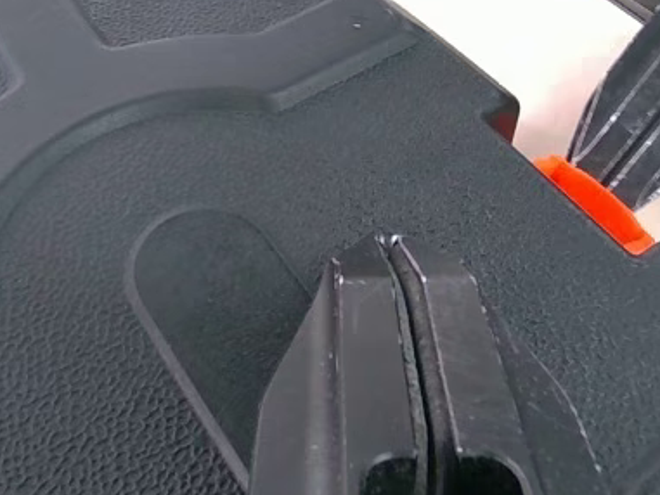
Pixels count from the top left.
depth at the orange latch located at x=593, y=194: 5.5 in
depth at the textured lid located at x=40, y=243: 4.2 in
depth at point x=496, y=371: 2.6 in
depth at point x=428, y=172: 4.7 in
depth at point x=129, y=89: 4.9 in
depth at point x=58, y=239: 4.2 in
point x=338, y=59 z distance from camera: 5.2 in
